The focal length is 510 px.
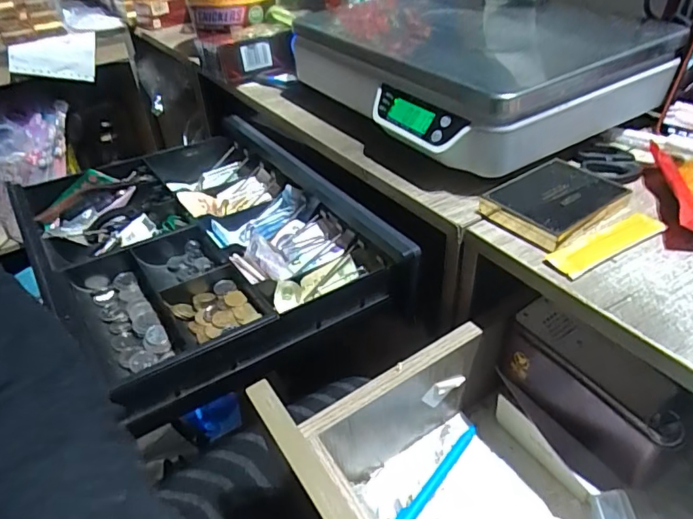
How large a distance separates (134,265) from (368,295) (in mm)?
235

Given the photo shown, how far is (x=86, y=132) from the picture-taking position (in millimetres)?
1372

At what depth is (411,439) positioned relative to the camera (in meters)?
0.461

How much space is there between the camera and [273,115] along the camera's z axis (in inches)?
25.86

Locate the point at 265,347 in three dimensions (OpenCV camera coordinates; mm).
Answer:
(-68, 74, 429)

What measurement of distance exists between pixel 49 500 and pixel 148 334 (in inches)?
8.58

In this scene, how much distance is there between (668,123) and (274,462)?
1.590 ft

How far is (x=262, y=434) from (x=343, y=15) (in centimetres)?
65.4

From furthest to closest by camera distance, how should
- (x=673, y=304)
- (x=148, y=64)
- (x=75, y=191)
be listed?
(x=148, y=64), (x=75, y=191), (x=673, y=304)

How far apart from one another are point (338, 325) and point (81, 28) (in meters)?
1.015

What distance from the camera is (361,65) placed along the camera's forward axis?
1.696 feet

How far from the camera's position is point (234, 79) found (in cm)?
72.1

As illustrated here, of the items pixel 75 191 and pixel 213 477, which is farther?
pixel 75 191

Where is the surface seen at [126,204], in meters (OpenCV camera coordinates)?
(-0.266, -0.066, 0.617)

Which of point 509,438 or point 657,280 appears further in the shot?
point 509,438

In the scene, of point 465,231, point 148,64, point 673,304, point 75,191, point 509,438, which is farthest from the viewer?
point 148,64

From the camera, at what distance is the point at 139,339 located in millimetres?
447

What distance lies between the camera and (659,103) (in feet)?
1.637

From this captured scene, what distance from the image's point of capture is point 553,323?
40.8 centimetres

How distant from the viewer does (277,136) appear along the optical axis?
654 millimetres

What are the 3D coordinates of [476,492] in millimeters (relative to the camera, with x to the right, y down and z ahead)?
(107, 193, 422)

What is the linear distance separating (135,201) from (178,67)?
1.644 ft

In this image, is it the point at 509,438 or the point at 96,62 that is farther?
the point at 96,62
